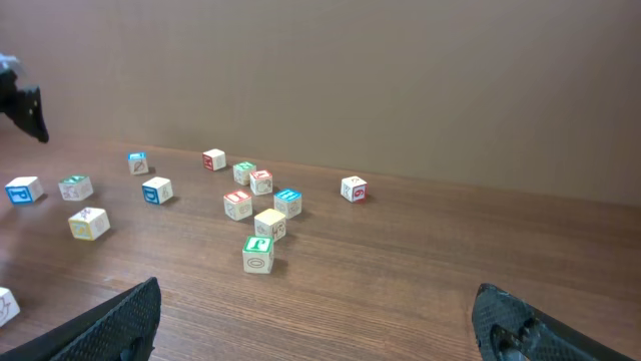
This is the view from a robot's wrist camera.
If columns are counted from the image's left edge, is the red-faced cube at pixel (353, 185)'s column number minus the small wooden cube at pixel (90, 225)'s negative or positive?
positive
From the wrist camera's view, on which side of the gripper, left or right, could another object sit without sharing the yellow-faced cube at pixel (270, 220)'s side?
right
If objects are stored in an array ordered by image column, with index 0 at the left, which gets the last index: the red-faced cube at pixel (353, 185) or the small wooden cube at pixel (90, 225)?
the red-faced cube
